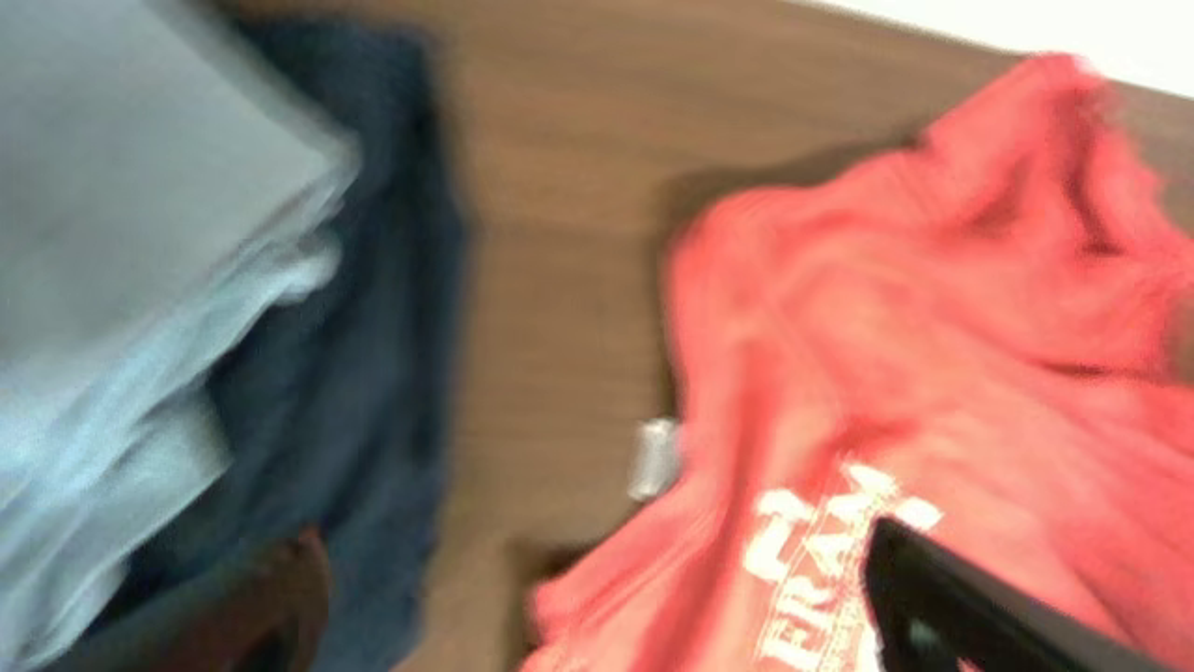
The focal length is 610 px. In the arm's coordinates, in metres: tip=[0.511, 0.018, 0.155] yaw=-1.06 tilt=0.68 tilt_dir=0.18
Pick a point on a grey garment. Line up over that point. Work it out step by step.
Grey garment: at (176, 174)
Going straight down, the gripper lands at: (494, 485)
Gap right in the image ≈ -0.095 m
Gap up in the image ≈ 0.086 m
Image right, in the arm's axes = (cos(yaw), sin(yaw)) = (cos(-1.06), sin(-1.06)) = (0.489, -0.872)
Image up, in the arm's axes = (-sin(yaw), cos(yaw)) = (0.872, 0.489)
Move = gap right × image right + gap up × image up = -0.095 × (0.489, -0.872) + 0.086 × (0.872, 0.489) = (0.029, 0.125) m
New position = tip + move = (0.511, 0.018) + (0.029, 0.125) = (0.540, 0.143) m
Length of the move = √(0.029² + 0.125²) = 0.128 m
Lined up to begin with (within 0.02 m)? 0.128 ≥ 0.02, so no
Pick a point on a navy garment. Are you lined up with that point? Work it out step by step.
Navy garment: at (329, 389)
Going straight down, the gripper lands at: (494, 485)
Gap right in the image ≈ -0.060 m
Gap up in the image ≈ 0.035 m
Image right, in the arm's axes = (cos(yaw), sin(yaw)) = (cos(-1.06), sin(-1.06)) = (0.489, -0.872)
Image up, in the arm's axes = (-sin(yaw), cos(yaw)) = (0.872, 0.489)
Move = gap right × image right + gap up × image up = -0.060 × (0.489, -0.872) + 0.035 × (0.872, 0.489) = (0.001, 0.069) m
New position = tip + move = (0.511, 0.018) + (0.001, 0.069) = (0.512, 0.087) m
Length of the move = √(0.001² + 0.069²) = 0.069 m
Lined up (within 0.02 m)? 0.069 ≥ 0.02, so no
